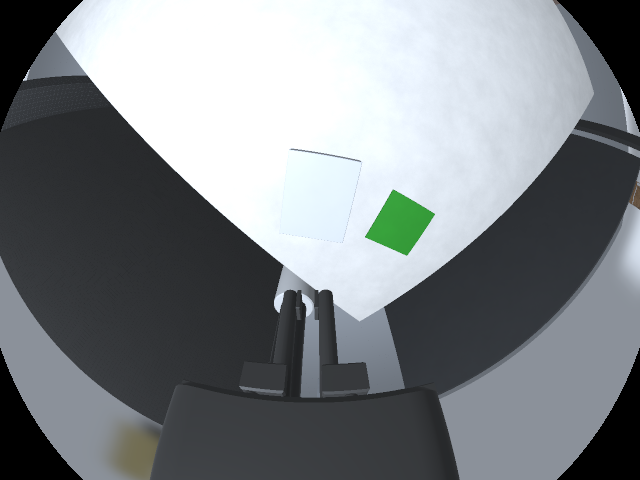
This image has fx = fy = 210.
A string stretched from the box seen at (318, 194) to the tile seen at (400, 223) would measure 16.0 cm.
The depth of point (328, 143) is 30.1 cm.
The picture puts the tile seen at (400, 223) at a depth of 36.1 cm.
Point (353, 87) and point (488, 284) sit about 60.0 cm from each other.
Point (192, 96) lies at roughly 25.2 cm from the camera.
The picture puts point (237, 203) at a depth of 35.0 cm.
